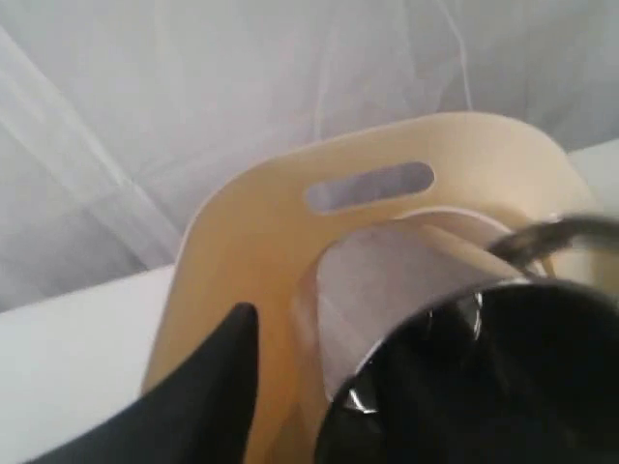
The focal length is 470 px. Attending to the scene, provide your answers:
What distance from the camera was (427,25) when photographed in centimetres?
37.7

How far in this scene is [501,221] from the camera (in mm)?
266

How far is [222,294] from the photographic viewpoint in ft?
0.805

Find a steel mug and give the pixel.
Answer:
(406, 279)

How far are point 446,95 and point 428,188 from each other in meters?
0.176

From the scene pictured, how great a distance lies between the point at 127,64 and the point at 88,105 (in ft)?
0.177

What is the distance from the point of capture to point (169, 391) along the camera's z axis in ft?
0.255

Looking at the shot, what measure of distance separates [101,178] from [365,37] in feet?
0.897

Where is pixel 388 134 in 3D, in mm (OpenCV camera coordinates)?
(43, -41, 256)

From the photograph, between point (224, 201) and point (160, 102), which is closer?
point (224, 201)

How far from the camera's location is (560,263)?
0.733ft

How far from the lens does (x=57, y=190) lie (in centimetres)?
45.9

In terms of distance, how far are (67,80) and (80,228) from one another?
0.173m

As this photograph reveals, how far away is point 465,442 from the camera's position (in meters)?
0.064

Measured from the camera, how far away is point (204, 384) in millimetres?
80

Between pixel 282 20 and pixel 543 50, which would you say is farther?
pixel 543 50

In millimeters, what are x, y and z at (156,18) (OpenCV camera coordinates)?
(-112, -141, 354)
